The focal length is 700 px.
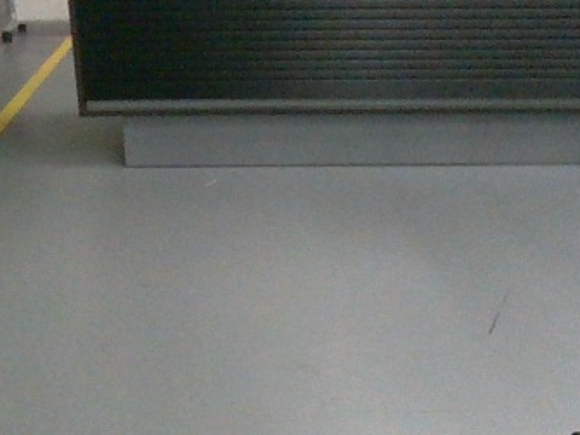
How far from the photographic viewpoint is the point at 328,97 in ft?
5.83

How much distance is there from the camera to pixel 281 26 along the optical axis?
67.03 inches

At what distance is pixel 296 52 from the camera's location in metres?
1.73

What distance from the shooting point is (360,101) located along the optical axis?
179.1 centimetres

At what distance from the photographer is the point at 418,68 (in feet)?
5.83

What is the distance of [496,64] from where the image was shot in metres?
1.80

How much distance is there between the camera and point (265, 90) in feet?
5.75
